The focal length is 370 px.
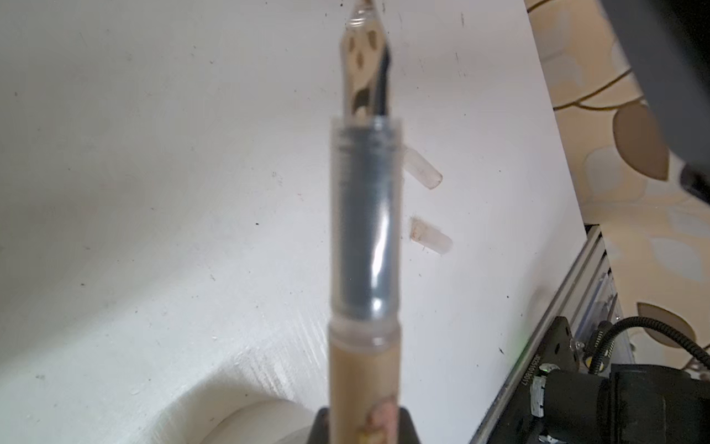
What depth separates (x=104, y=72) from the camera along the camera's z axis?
0.168 meters

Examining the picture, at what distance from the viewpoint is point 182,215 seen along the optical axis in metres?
0.182

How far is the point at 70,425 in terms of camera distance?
0.488 feet

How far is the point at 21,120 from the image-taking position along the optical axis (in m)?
0.149

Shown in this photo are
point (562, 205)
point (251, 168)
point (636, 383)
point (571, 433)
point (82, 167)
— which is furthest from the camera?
point (562, 205)

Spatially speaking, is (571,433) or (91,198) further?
(571,433)

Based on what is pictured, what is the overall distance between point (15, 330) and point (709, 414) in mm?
417

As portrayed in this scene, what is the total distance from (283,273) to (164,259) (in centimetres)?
6.3

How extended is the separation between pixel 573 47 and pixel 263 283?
0.541 meters

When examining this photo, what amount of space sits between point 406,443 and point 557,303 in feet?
1.439

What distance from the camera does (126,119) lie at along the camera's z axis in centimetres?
17.2

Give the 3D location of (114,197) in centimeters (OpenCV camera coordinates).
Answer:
(-10.6, -1.0, 16.5)

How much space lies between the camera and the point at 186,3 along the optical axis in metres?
0.194

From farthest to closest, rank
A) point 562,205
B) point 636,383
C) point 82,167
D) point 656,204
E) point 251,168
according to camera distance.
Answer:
point 656,204 → point 562,205 → point 636,383 → point 251,168 → point 82,167

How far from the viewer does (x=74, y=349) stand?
152 millimetres

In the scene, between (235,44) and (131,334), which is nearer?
(131,334)

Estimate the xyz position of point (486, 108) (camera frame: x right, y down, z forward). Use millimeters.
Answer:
(138, -111, 382)

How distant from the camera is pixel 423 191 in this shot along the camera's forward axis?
302mm

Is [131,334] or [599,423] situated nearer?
[131,334]

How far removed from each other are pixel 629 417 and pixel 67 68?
42.0 centimetres

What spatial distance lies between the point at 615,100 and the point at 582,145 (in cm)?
7.0

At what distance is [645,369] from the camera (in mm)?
300

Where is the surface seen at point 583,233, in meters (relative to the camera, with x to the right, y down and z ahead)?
(0.327, 0.014, 0.521)
